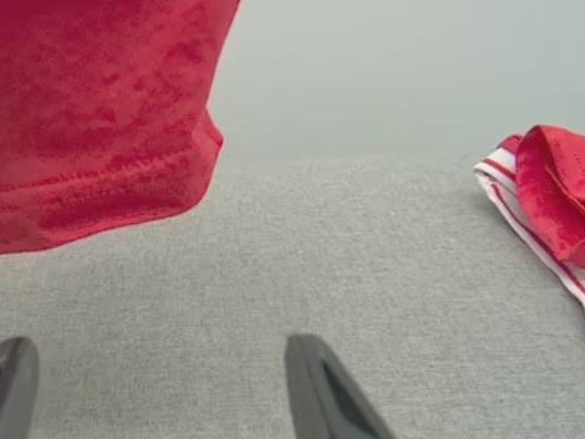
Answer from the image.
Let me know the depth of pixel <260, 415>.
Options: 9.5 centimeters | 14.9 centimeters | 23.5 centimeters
23.5 centimeters
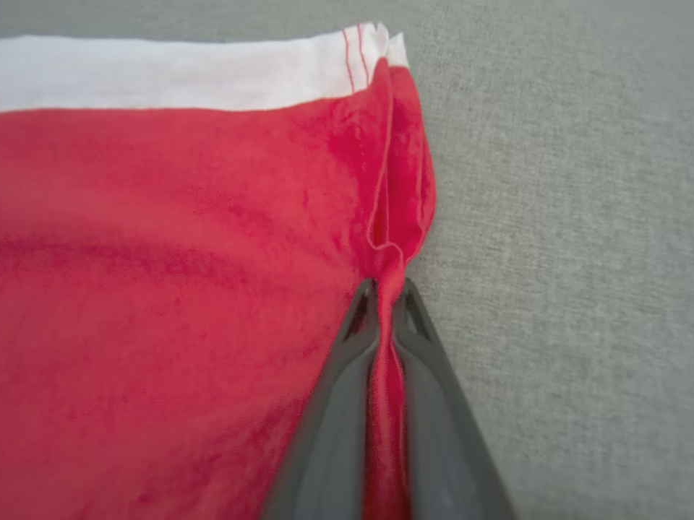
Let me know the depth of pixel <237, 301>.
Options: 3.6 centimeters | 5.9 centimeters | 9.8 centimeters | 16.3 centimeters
9.8 centimeters
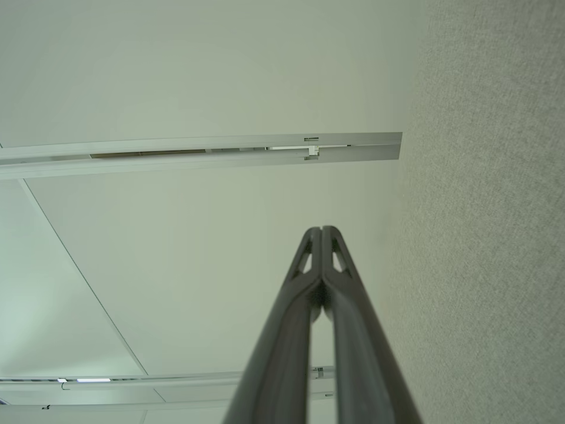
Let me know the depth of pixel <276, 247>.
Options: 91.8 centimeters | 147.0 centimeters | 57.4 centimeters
91.8 centimeters
